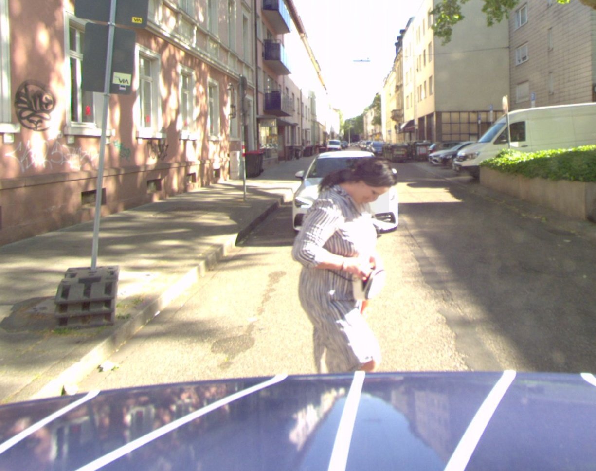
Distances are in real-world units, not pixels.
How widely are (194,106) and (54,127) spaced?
255 inches

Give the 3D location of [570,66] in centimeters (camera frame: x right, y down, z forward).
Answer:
(1556, -938, 2204)

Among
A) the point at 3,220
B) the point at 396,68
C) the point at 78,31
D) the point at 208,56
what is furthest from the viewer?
the point at 396,68

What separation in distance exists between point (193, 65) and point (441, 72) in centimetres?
2460

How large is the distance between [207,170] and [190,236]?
728 cm

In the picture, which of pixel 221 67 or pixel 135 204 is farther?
pixel 221 67

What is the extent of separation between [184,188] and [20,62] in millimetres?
6465

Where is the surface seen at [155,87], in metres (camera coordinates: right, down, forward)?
(-3.45, -3.67, 11.06)

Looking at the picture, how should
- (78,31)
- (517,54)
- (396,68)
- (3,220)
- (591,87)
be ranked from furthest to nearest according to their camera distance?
1. (396,68)
2. (517,54)
3. (591,87)
4. (3,220)
5. (78,31)

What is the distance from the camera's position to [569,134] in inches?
551

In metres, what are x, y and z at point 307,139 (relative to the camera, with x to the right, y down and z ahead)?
(1.18, -9.65, 43.89)

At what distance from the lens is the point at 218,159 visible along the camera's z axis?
1618 centimetres

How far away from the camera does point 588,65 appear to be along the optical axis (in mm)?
20212

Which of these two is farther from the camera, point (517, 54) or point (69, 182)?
point (517, 54)

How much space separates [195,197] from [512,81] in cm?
2839

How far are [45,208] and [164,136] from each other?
4.71m

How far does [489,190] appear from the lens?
13.5 meters

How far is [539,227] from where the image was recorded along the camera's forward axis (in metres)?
8.39

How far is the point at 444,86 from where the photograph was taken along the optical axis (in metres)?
32.1

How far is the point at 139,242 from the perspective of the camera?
296 inches

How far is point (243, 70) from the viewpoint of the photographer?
19.3 metres

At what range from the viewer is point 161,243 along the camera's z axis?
7.54 m

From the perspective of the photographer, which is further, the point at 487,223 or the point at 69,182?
the point at 487,223
